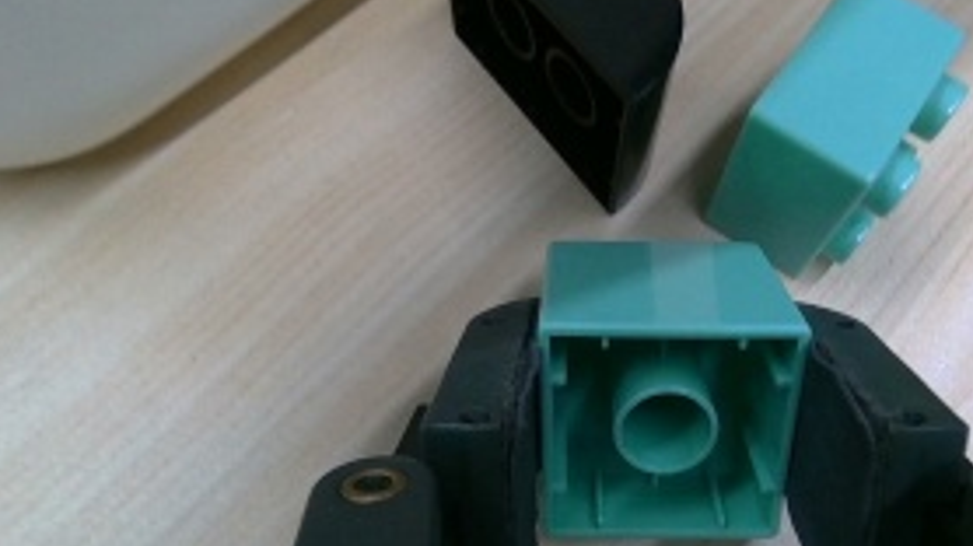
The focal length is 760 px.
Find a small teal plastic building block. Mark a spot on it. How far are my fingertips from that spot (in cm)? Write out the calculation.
Where the fingertips would meet: pixel (662, 379), depth ≈ 11.4 cm
Small teal plastic building block: pixel (673, 330), depth ≈ 8.1 cm
Ahead = object depth − fingertip depth = 8.1 − 11.4 = -3.3 cm
Right of the fingertips ≈ -0.2 cm
Down from the fingertips ≈ -0.7 cm
Total distance = √(ahead² + right² + down²) = √((-3.3)² + (-0.2)² + (-0.7)²) = 3.4 cm
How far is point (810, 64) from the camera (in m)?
0.105
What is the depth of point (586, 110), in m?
0.114
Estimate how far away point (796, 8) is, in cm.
14.8
